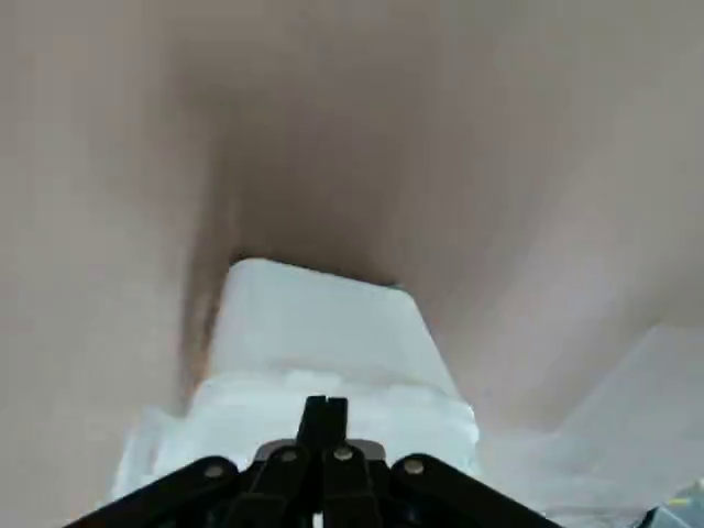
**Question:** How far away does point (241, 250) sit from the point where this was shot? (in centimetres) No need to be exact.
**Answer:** Approximately 27 centimetres

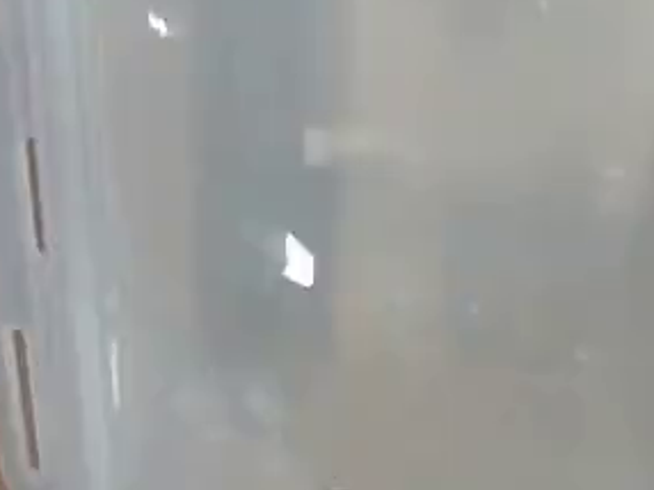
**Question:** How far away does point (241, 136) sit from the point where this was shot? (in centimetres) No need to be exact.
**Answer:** Approximately 27 centimetres

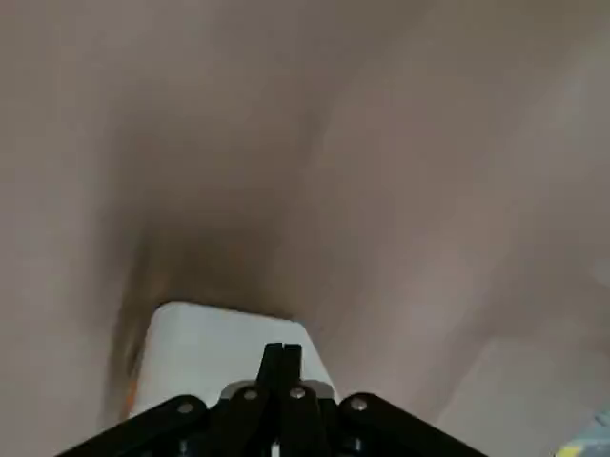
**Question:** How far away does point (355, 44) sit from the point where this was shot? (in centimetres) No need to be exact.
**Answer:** Approximately 23 centimetres

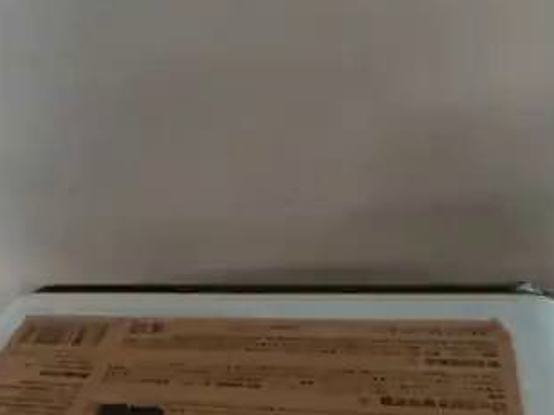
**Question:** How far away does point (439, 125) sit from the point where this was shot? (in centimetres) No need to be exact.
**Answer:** Approximately 20 centimetres

